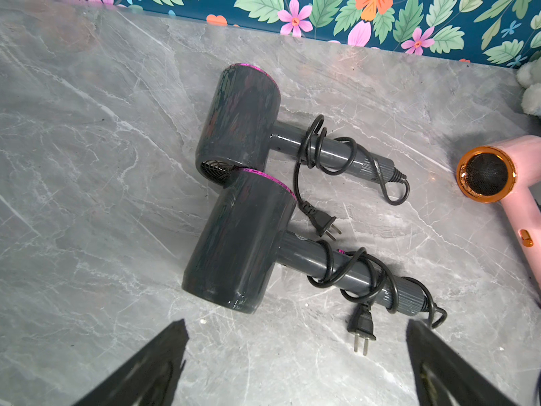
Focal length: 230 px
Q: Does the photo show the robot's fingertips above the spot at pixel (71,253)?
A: No.
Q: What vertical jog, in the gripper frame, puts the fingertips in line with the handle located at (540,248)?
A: Move the gripper 10 cm down.
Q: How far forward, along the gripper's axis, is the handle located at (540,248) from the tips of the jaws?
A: Estimated 18 cm.
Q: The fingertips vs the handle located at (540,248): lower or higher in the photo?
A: In the photo, the fingertips appear lower than the handle located at (540,248).
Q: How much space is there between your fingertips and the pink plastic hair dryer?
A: Looks like 37 cm.
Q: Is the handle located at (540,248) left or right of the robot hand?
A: Right, judging by the image.
